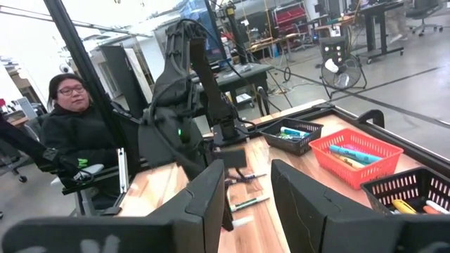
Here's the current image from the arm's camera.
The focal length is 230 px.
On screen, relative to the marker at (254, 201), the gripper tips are higher.
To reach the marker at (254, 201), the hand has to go right.
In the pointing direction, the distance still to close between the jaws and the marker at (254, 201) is 311 mm.
